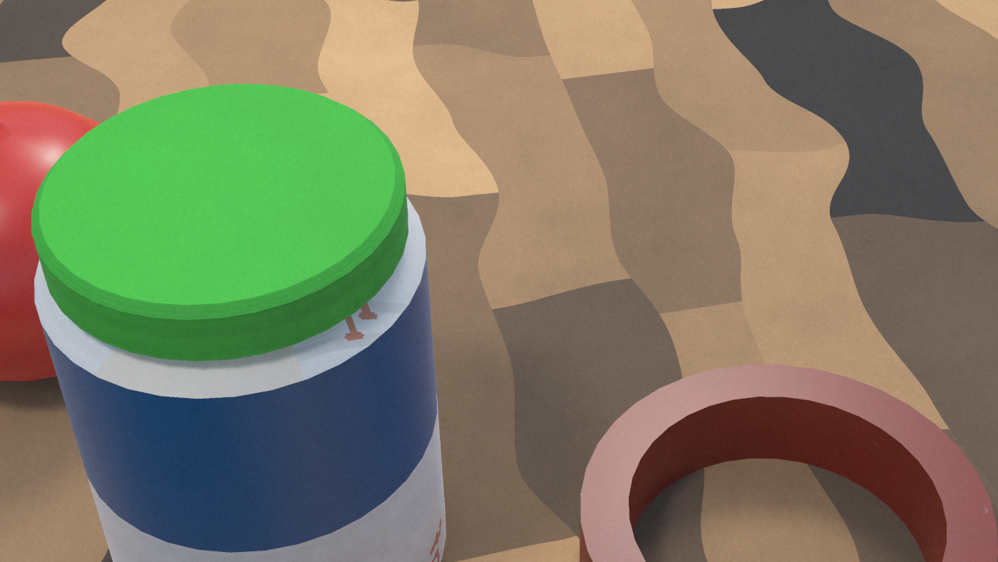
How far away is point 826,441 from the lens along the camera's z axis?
1.354 ft

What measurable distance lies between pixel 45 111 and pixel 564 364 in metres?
0.161

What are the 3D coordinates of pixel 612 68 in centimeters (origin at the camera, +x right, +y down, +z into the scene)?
(4.1, -7.6, 56.3)

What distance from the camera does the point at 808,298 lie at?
47.0 centimetres

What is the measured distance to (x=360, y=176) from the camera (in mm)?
325

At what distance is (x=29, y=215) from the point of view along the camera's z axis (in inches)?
15.94

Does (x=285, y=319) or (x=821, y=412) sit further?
(x=821, y=412)

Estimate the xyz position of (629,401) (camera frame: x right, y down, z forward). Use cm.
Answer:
(3.7, 3.4, 44.0)

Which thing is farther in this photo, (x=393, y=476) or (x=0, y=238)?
(x=0, y=238)

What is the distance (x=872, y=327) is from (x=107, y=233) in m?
0.240

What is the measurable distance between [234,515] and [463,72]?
26.8 cm

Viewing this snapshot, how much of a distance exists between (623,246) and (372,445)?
175 mm

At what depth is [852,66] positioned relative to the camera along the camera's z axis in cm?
56.0

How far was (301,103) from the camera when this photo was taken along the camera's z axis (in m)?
0.345

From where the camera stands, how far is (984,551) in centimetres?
36.8

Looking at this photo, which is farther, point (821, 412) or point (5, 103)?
point (5, 103)

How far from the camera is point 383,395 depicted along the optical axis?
329 mm

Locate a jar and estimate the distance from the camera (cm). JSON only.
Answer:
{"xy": [244, 331], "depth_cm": 30.0}
